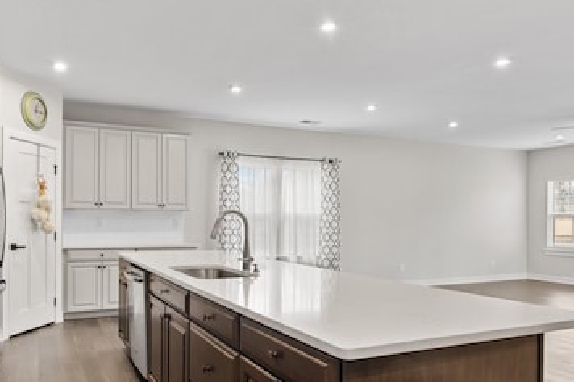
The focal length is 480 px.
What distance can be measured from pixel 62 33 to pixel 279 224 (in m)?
4.48

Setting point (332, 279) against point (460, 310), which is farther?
point (332, 279)

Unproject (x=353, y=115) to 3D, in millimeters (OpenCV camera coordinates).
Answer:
(882, -1039, 6885)

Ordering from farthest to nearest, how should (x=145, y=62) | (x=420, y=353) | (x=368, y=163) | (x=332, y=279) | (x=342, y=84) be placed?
(x=368, y=163)
(x=342, y=84)
(x=145, y=62)
(x=332, y=279)
(x=420, y=353)

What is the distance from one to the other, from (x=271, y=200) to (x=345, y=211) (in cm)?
149

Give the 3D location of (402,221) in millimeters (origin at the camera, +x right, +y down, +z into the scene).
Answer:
(2014, 569, 8936)

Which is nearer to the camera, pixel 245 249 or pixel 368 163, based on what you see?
pixel 245 249

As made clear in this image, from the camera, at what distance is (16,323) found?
4355 mm

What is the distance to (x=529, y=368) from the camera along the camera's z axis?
1.61 m

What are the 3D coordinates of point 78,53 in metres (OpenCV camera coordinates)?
(-1.89, -1.24, 4.18)

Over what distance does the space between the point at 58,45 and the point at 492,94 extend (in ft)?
15.3

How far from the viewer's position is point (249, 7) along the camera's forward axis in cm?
339

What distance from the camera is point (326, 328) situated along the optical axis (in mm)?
1435

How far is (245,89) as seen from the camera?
5460 millimetres

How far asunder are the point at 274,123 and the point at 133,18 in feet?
13.0

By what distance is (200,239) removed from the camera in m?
6.77

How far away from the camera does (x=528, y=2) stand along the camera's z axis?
3.50 m

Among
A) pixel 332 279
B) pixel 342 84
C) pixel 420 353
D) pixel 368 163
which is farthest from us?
pixel 368 163

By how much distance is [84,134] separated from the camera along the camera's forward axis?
18.2 ft

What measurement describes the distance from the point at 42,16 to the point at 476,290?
25.5 feet

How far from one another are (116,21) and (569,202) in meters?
9.23

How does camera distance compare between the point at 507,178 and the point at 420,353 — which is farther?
the point at 507,178

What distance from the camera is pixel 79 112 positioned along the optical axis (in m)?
5.93
